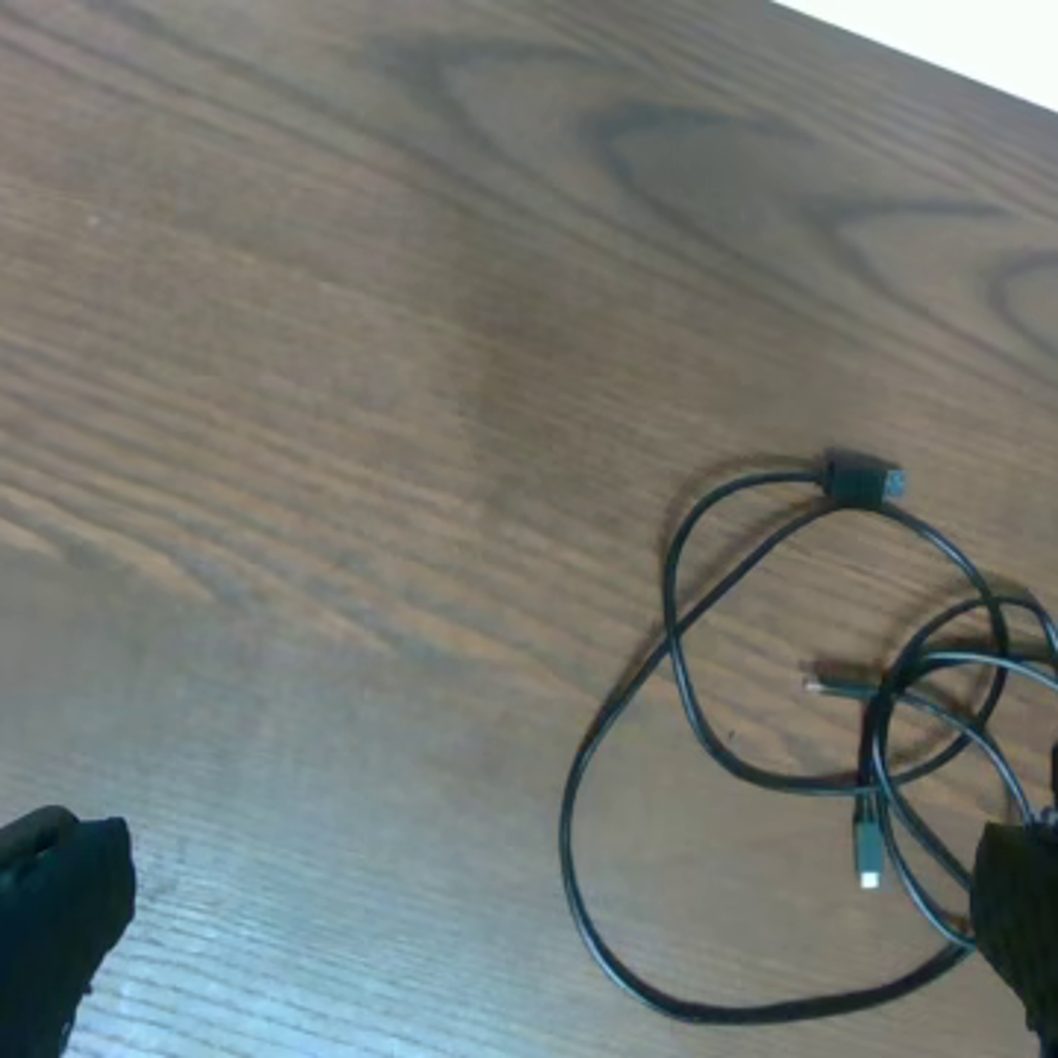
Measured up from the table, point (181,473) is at 0 cm.
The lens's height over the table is 39 cm.
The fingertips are 30 cm off the table.
